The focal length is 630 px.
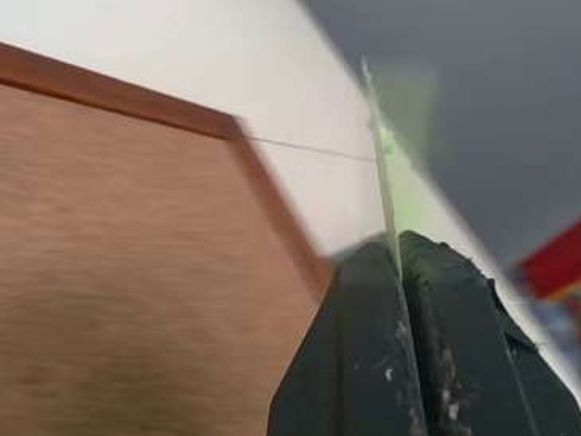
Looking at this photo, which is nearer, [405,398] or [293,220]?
[405,398]

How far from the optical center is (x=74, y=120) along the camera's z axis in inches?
8.49

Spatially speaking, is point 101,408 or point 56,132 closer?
point 101,408

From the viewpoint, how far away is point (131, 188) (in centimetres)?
21.4

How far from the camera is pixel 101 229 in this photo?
0.622ft

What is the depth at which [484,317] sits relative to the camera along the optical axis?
0.226ft

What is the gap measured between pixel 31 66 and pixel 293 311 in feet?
0.415

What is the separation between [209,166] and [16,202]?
10.3 centimetres

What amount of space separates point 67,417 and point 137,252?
2.50 inches

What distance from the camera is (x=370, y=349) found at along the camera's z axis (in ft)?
0.214

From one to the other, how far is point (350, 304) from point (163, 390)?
0.107 meters

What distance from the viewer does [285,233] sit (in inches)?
10.91

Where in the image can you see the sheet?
(381, 163)

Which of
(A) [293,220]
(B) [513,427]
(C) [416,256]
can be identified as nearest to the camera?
(B) [513,427]

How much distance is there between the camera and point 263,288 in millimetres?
233

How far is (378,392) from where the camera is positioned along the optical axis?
6.0 cm

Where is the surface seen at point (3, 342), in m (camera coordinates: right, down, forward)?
(-0.063, 0.028, 0.142)

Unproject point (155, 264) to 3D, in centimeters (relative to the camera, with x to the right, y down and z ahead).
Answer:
(-4.2, 1.5, 19.7)
